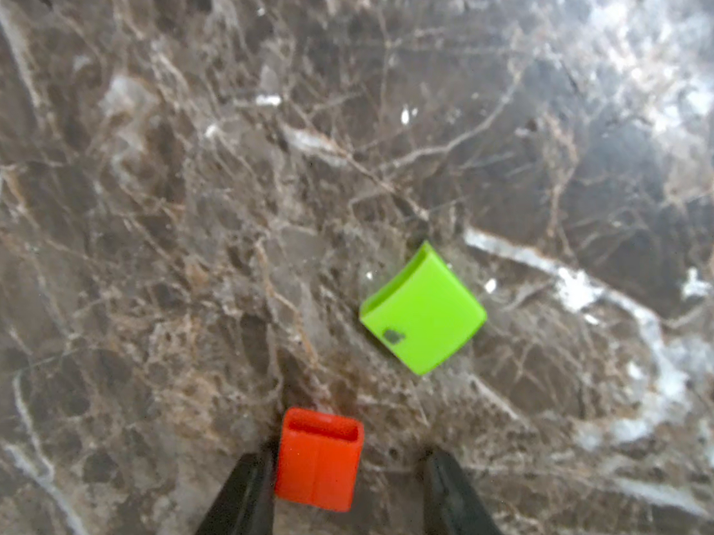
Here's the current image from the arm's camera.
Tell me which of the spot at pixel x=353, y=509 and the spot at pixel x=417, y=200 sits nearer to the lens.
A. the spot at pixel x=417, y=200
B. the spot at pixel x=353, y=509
A.
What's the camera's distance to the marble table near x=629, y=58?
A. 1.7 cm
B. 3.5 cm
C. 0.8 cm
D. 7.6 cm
D.
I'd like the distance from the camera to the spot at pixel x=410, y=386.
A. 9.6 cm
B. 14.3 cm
A.
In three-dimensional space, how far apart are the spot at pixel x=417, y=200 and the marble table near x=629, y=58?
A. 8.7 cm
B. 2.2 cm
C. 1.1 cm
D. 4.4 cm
D.
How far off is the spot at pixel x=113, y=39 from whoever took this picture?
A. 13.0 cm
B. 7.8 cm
B.
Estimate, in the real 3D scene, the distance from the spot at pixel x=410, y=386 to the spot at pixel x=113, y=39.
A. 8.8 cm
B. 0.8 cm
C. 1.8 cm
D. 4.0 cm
A.
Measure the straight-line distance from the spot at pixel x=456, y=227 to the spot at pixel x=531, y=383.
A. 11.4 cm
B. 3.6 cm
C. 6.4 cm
B.
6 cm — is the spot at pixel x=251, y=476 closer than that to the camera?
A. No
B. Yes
A.
